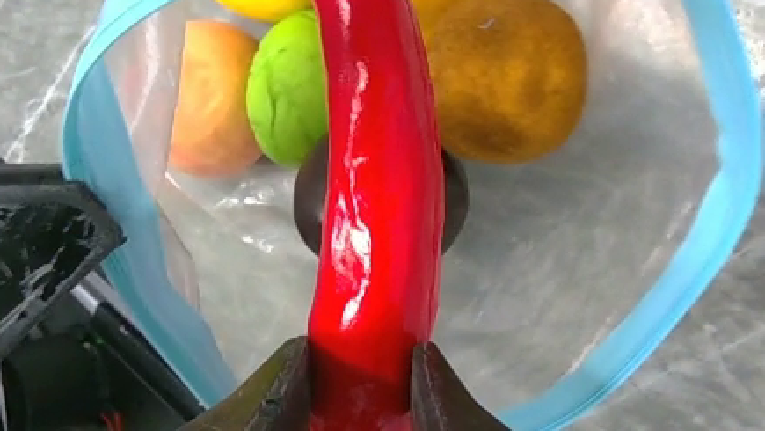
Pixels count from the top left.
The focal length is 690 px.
The lateral shift required before the jaws line up with the long red toy pepper is 0.005m right.
The axial distance from the jaws to the long red toy pepper is 0.011m.
